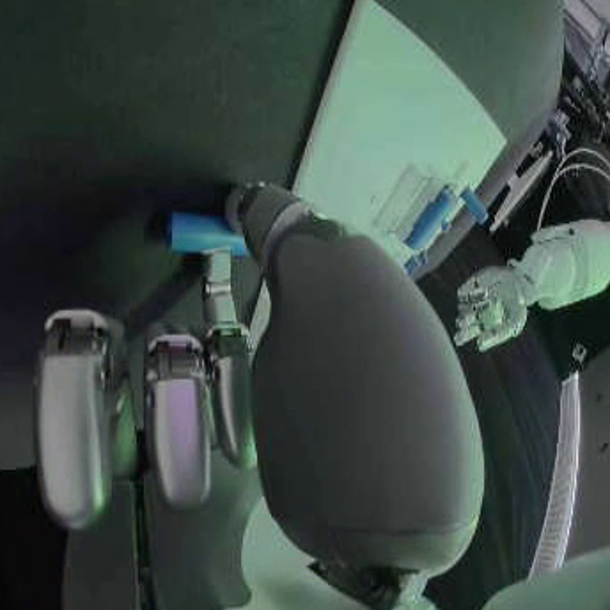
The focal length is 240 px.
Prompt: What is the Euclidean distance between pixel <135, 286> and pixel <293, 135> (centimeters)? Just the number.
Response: 10.0

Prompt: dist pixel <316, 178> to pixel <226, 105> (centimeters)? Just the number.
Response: 6.6

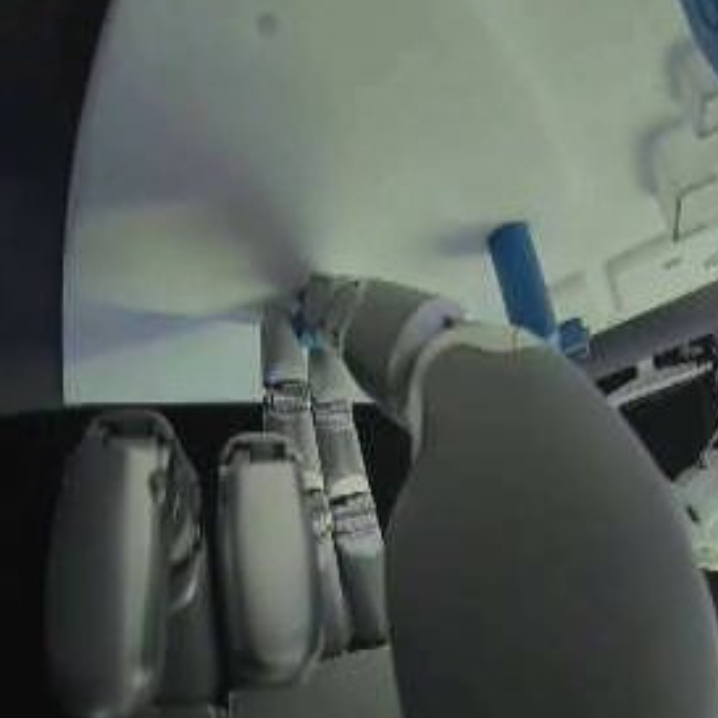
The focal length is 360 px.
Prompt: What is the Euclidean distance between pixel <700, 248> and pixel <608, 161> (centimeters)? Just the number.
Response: 12.6

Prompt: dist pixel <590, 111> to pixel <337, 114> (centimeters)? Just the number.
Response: 7.7

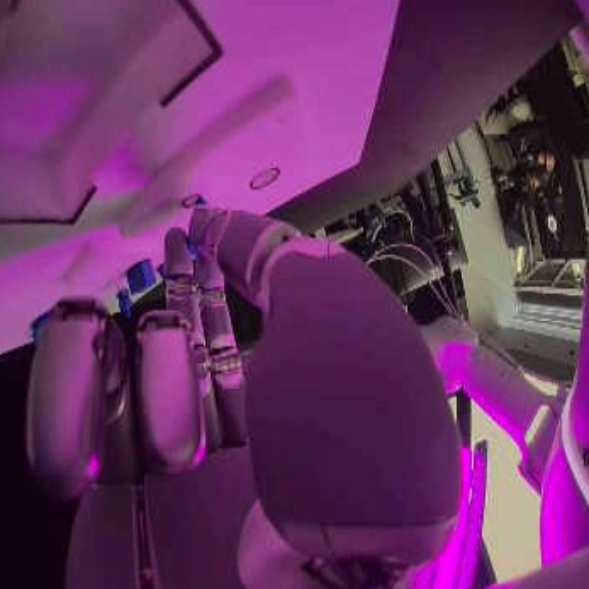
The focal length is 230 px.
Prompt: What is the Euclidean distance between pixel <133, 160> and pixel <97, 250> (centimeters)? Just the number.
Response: 7.2

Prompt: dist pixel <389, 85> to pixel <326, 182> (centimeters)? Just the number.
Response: 14.0

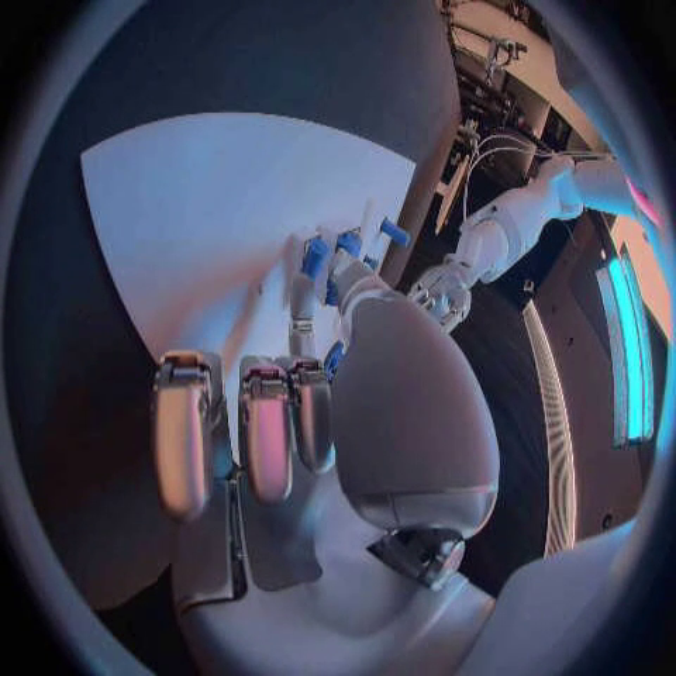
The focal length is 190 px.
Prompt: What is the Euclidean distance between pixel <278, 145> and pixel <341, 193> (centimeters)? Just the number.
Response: 8.6

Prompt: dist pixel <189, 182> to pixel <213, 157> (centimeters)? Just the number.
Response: 1.5

